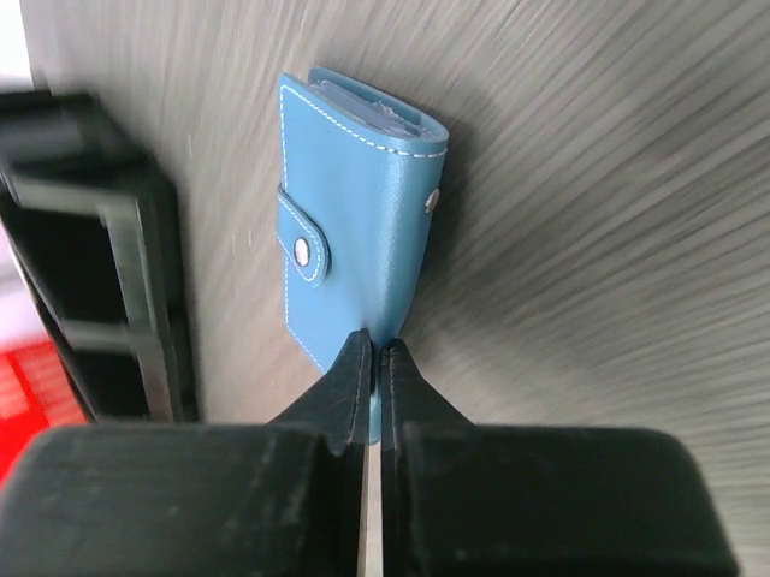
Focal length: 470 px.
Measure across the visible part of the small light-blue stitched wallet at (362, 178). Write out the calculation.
Real size ≈ 7.2 cm
Edges: (361, 327), (363, 85)
Size in pixels = sqrt((363 - 361)^2 + (327 - 85)^2) = 242 px
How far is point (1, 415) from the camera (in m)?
0.681
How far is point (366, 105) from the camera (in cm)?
13.0
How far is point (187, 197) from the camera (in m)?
0.284
